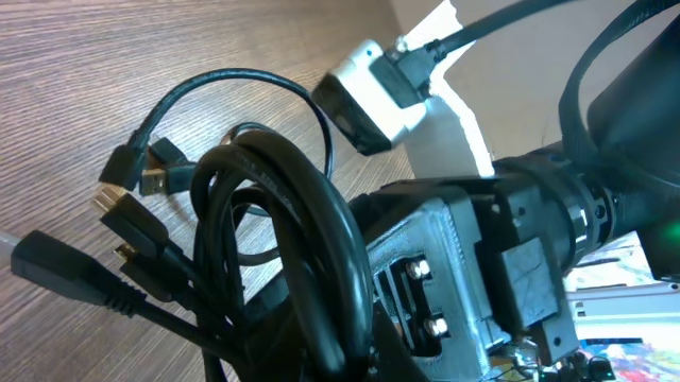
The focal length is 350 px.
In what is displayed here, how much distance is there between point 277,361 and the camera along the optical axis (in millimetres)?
60

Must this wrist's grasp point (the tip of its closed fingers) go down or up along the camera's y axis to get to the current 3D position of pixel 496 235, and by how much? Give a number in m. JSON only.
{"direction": "up", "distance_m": 0.019}

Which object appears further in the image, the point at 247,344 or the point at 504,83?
the point at 504,83

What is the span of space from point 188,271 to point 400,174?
0.523 metres

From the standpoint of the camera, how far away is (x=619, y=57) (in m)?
0.701

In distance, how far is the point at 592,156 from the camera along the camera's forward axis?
0.148m

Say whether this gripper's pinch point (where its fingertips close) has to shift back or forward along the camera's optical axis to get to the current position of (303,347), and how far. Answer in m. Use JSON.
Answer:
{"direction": "back", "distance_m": 0.030}

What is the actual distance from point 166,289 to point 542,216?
137 mm

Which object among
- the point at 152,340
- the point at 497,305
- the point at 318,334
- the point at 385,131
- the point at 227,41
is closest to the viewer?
the point at 318,334

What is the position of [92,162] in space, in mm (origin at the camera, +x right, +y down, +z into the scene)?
(-150, -18, 207)

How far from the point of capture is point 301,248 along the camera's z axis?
0.254ft

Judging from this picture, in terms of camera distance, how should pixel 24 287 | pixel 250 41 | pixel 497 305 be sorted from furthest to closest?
pixel 250 41
pixel 24 287
pixel 497 305

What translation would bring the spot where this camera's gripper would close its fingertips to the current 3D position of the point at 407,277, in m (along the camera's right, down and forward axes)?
(0.024, -0.004, 0.023)

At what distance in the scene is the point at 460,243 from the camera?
0.115 meters

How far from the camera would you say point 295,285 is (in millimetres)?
74

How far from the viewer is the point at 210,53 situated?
304 mm

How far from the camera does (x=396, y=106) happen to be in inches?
5.27

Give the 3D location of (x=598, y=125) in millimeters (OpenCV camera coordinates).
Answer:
(109, -28, 143)

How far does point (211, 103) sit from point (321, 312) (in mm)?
266

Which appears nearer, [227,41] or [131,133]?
[131,133]

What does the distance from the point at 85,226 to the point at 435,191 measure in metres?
0.197

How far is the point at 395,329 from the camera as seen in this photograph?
0.242 ft

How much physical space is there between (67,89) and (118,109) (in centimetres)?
2.9

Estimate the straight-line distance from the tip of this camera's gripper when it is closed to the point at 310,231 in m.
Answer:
0.032

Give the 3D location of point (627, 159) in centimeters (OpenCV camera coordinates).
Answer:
(11.5, -1.3, 13.7)

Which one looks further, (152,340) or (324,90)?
(152,340)

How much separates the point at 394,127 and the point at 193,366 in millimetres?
212
